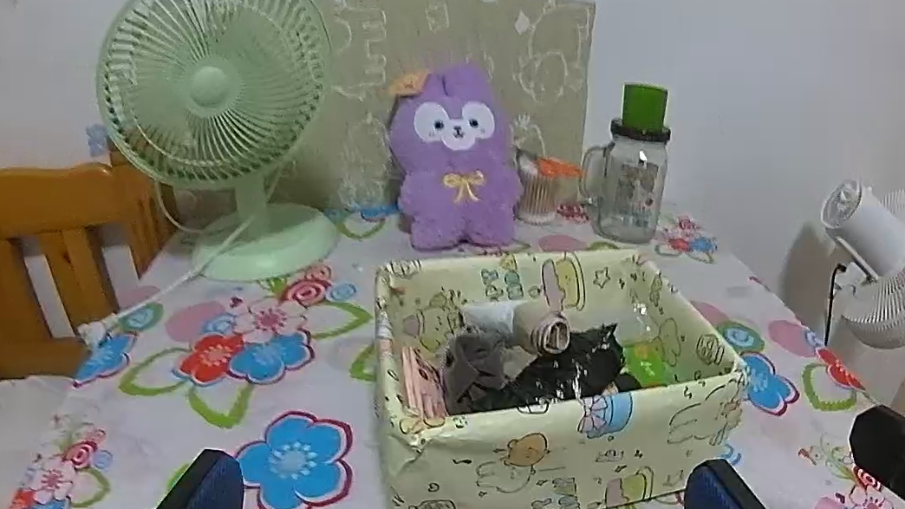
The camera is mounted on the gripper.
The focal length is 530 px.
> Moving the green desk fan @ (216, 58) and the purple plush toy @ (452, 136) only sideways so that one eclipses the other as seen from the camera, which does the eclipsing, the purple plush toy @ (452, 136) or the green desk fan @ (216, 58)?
the green desk fan
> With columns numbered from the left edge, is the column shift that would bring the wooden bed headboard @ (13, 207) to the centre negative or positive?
positive
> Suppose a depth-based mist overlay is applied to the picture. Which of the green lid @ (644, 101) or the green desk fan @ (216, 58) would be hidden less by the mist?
the green desk fan
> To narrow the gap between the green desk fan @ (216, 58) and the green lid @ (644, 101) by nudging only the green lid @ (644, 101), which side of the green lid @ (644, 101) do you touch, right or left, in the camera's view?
right
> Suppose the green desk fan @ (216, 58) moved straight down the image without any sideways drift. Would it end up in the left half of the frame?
yes
